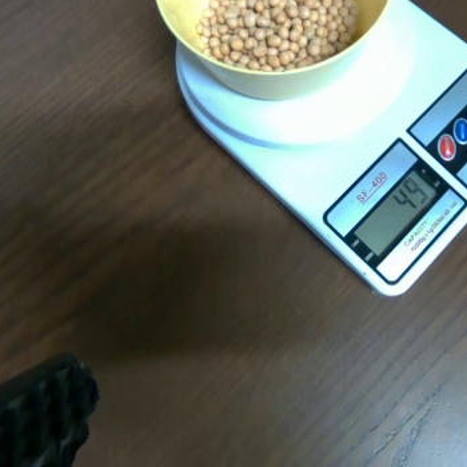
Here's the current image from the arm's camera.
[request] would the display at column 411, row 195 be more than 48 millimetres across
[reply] no
